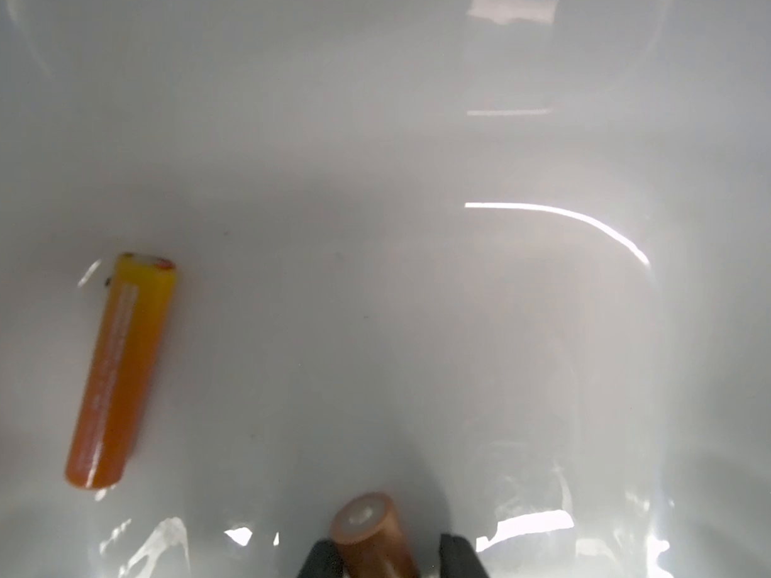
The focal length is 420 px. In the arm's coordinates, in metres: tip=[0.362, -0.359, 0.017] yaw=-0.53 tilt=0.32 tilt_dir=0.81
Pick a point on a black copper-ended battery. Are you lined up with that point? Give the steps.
Black copper-ended battery: pixel (368, 533)
Spot straight below the gripper: (392, 541)
Offset right in the picture: about -0.006 m
Offset up in the picture: about 0.009 m
Picture right, in the arm's axes = (cos(yaw), sin(yaw)) = (cos(-0.53), sin(-0.53)) = (0.863, -0.506)
Picture up, in the arm's axes = (-sin(yaw), cos(yaw)) = (0.506, 0.863)
Move = offset right * picture right + offset up * picture up = -0.006 * (0.863, -0.506) + 0.009 * (0.506, 0.863) = (-0.001, 0.011) m
New position = tip + move = (0.362, -0.359) + (-0.001, 0.011) = (0.361, -0.348) m
Distance to move = sqrt((-0.001)^2 + 0.011^2) = 0.011 m
Lined up (within 0.02 m)? 0.011 < 0.02, so yes
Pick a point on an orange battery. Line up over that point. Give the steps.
Orange battery: pixel (141, 282)
Spot straight below the gripper: (392, 541)
Offset right in the picture: about -0.045 m
Offset up in the picture: about 0.056 m
Picture right, in the arm's axes = (cos(yaw), sin(yaw)) = (cos(-0.53), sin(-0.53)) = (0.863, -0.506)
Picture up, in the arm's axes = (-sin(yaw), cos(yaw)) = (0.506, 0.863)
Move = offset right * picture right + offset up * picture up = -0.045 * (0.863, -0.506) + 0.056 * (0.506, 0.863) = (-0.010, 0.071) m
New position = tip + move = (0.362, -0.359) + (-0.010, 0.071) = (0.352, -0.288) m
Distance to move = sqrt((-0.010)^2 + 0.071^2) = 0.072 m
Lined up to begin with (within 0.02 m)? 0.072 >= 0.02, so no
